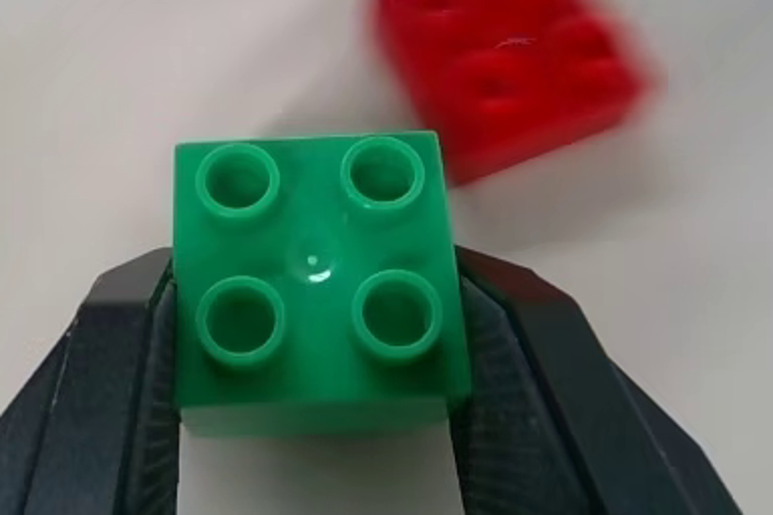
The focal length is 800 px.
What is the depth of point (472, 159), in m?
0.108
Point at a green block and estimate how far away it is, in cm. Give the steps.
Pixel: (323, 268)
Edges: (179, 291), (458, 278)
Apparent size = √((458 − 179)² + (291 − 278)²) = 279 px
Physical size ≈ 3.0 cm
Depth = focal length × physical size ÷ apparent size = 800 × 3.0 ÷ 279 = 8.6 cm
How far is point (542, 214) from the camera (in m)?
0.112
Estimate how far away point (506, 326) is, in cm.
7.3
